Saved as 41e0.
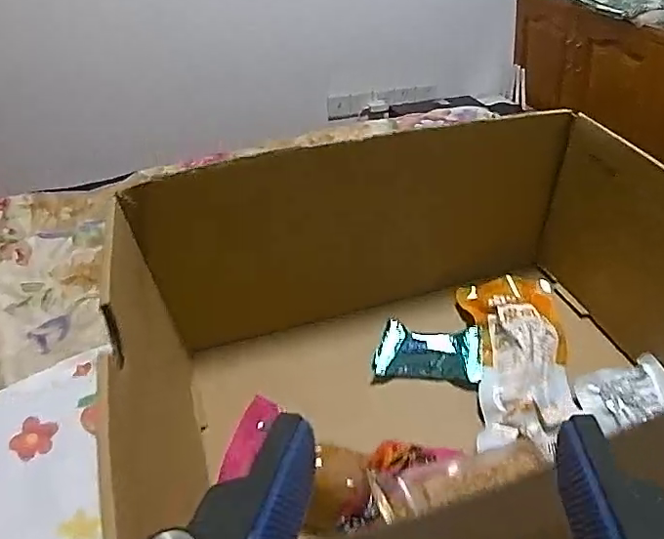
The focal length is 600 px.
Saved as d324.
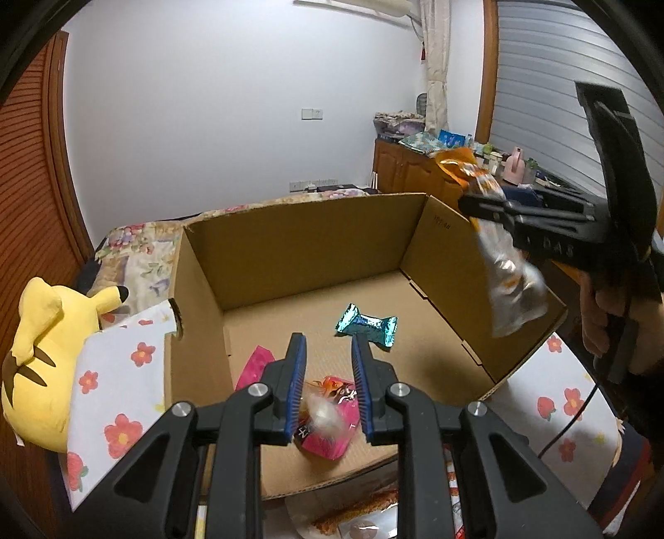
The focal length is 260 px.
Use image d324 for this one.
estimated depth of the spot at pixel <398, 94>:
1766 millimetres
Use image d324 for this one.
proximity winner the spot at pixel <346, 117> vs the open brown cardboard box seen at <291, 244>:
The open brown cardboard box seen at <291, 244>
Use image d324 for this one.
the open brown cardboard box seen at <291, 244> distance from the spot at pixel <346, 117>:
1949 millimetres
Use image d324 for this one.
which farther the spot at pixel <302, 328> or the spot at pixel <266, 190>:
The spot at pixel <266, 190>
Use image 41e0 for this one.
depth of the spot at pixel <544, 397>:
320 millimetres
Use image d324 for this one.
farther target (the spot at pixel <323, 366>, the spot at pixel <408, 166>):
The spot at pixel <408, 166>
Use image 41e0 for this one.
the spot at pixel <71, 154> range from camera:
1942 millimetres
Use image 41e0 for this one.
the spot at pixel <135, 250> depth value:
327 millimetres
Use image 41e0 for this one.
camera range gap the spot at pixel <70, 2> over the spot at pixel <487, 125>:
1304 millimetres
